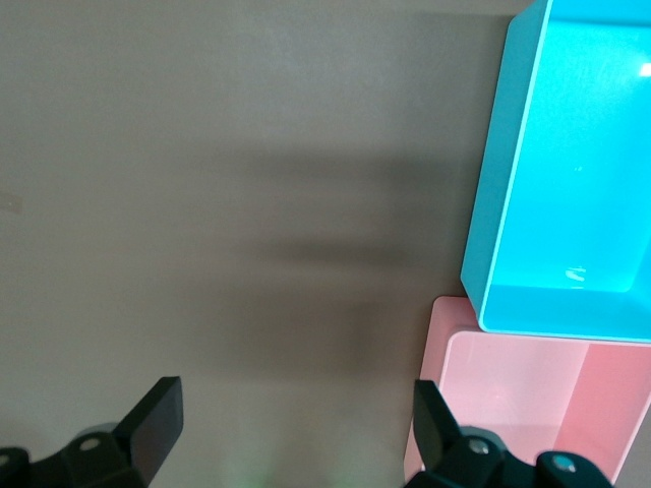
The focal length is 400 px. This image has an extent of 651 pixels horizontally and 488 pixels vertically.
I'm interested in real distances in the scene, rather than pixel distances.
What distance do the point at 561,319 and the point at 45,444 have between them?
0.75 metres

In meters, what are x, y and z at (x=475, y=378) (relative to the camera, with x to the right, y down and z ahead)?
(0.205, 0.186, 0.546)

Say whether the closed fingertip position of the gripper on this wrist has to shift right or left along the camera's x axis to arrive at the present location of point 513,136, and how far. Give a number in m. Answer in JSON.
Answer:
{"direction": "right", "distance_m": 0.181}

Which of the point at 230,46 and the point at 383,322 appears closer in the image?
the point at 230,46

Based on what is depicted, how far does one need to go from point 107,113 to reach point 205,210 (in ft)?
0.49

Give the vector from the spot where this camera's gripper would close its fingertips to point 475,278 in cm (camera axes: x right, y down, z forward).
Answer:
(17.2, -2.4, 26.7)

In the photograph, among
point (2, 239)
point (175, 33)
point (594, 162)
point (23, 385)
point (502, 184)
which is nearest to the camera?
point (502, 184)

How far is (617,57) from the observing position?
406 mm

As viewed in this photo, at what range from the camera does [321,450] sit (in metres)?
0.60

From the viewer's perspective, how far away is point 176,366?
0.55m

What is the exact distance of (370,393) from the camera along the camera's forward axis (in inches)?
22.05

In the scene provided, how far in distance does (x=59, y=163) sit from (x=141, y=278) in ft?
0.54

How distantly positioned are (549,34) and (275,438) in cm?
62.4

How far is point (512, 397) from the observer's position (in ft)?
1.82

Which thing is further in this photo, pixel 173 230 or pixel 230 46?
pixel 173 230

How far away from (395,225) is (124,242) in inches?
13.13

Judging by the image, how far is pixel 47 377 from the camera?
0.56 metres

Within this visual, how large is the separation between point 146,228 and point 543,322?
0.47 meters

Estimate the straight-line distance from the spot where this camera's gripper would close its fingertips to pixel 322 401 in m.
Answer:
0.43

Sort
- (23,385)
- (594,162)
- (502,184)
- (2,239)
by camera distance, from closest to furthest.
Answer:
(502,184) → (594,162) → (2,239) → (23,385)

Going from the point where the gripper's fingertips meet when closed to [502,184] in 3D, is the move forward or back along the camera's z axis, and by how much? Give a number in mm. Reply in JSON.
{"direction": "forward", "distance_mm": 212}

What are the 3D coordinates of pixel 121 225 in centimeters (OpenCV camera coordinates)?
(-25.2, -2.5, 47.7)

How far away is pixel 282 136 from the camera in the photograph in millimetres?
440

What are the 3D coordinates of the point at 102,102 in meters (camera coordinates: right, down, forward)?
(-0.249, -0.158, 0.429)

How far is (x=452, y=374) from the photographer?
1.782 feet

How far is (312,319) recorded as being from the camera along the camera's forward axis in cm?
51.9

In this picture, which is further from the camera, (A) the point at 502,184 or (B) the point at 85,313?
(B) the point at 85,313
